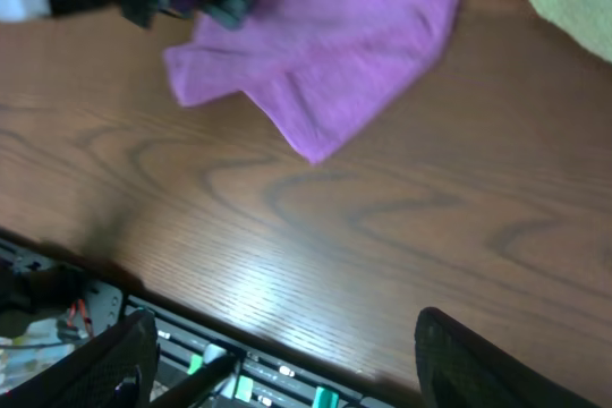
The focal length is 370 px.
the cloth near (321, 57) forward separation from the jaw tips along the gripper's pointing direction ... 0.369 metres
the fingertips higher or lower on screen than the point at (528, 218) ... Lower
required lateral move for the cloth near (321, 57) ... Right
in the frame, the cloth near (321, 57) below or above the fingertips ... Above
